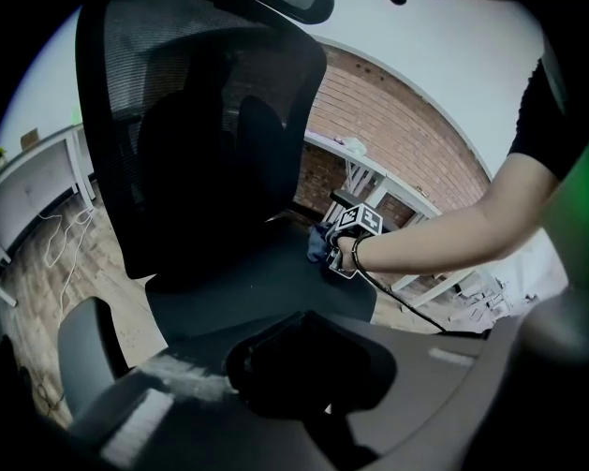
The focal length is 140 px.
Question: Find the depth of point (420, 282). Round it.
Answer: 135cm.

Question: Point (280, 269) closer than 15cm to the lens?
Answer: No.

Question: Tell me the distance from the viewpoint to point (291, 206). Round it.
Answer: 142cm.

